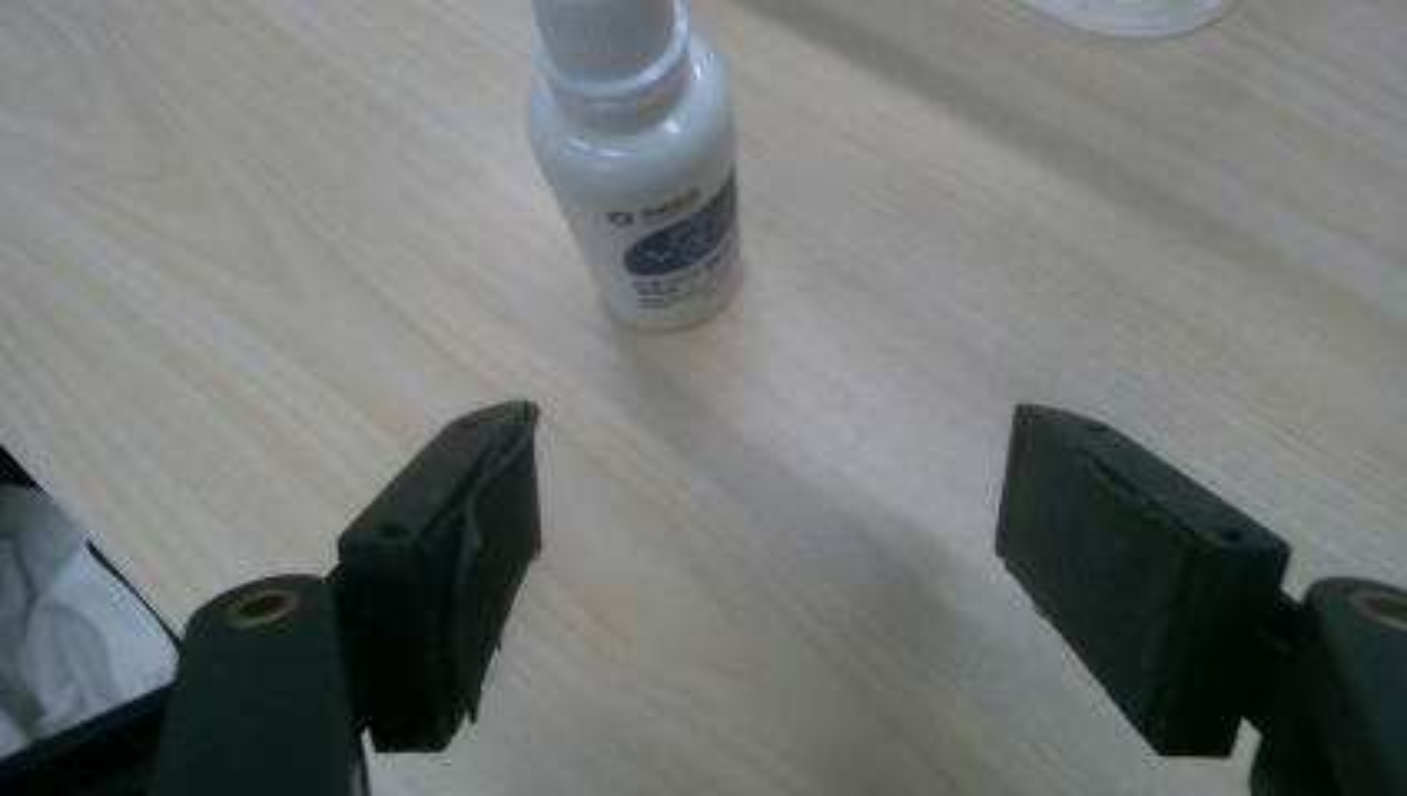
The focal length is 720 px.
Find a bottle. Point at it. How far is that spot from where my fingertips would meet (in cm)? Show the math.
Where the fingertips would meet: at (759, 439), depth ≈ 11.2 cm
Bottle: at (645, 164), depth ≈ 9.9 cm
Ahead = object depth − fingertip depth = 9.9 − 11.2 = -1.3 cm
Right of the fingertips ≈ -1.7 cm
Down from the fingertips ≈ -3.9 cm
Total distance = √(ahead² + right² + down²) = √((-1.3)² + (-1.7)² + (-3.9)²) = 4.4 cm
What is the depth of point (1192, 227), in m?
0.144
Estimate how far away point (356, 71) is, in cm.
17.5
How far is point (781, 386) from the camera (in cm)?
14.2
